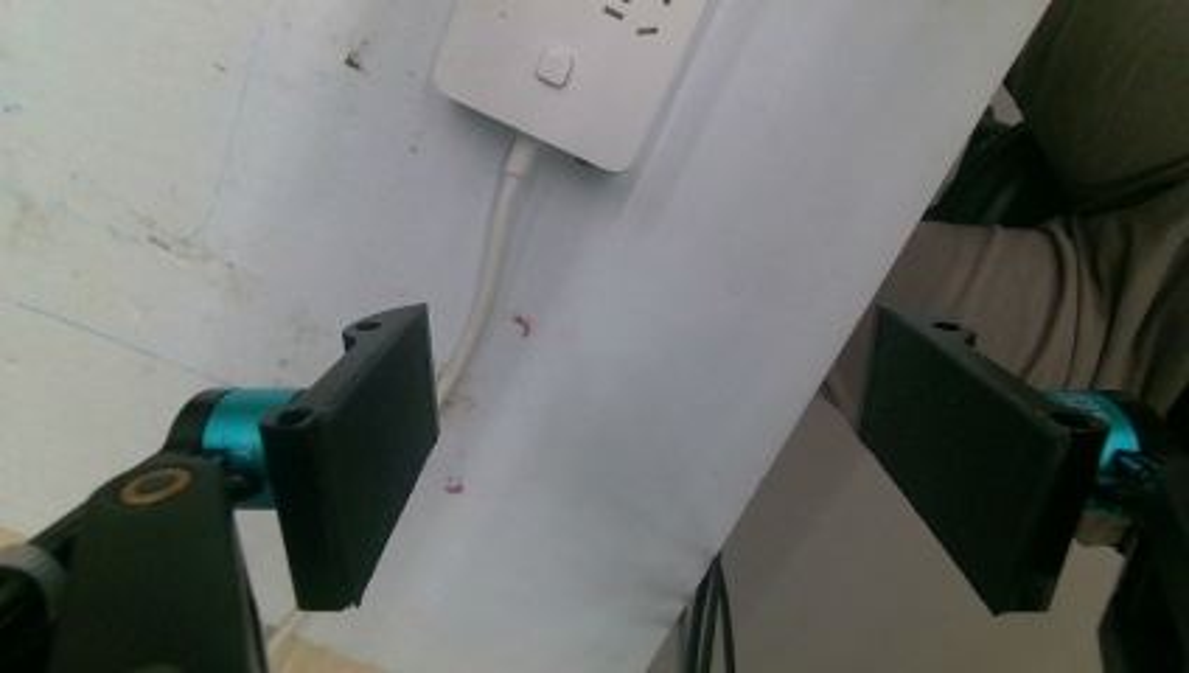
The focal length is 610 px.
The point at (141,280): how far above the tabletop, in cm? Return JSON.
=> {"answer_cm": 0.0}
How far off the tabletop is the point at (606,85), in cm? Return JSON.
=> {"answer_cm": 3.0}
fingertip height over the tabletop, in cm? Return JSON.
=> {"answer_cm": 17.6}
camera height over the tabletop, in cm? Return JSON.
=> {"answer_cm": 28.3}
